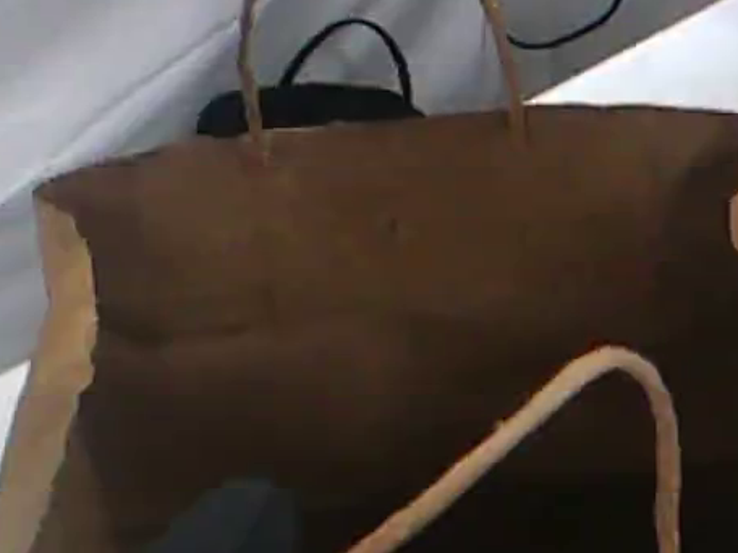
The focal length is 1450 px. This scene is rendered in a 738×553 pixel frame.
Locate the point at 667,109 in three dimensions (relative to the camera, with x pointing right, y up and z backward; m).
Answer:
(0.081, 0.046, -0.392)

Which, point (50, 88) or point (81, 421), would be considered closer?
point (81, 421)

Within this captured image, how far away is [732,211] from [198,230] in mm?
150

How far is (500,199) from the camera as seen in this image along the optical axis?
0.43 m

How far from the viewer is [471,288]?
444mm

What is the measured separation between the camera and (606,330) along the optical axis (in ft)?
1.46

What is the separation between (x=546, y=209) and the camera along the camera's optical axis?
428 millimetres

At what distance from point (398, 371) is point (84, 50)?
846mm

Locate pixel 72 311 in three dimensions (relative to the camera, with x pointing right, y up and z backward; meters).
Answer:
(-0.070, -0.008, -0.363)

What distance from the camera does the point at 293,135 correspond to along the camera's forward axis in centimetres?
41.5

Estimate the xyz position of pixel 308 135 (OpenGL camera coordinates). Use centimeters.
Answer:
(-1.7, 4.0, -41.7)

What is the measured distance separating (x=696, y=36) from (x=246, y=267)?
0.56m

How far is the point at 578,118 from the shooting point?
409mm

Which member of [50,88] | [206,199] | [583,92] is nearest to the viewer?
[206,199]

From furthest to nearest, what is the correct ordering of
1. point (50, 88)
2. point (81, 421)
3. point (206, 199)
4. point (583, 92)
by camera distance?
point (50, 88)
point (583, 92)
point (206, 199)
point (81, 421)

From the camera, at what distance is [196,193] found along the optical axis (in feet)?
1.35

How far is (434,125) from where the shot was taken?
421 mm

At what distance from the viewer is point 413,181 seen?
42.9 centimetres

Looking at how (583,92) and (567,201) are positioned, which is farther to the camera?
(583,92)

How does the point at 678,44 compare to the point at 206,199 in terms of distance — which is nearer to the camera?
the point at 206,199

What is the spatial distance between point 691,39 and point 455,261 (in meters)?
0.52

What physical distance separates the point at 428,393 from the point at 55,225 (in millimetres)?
136
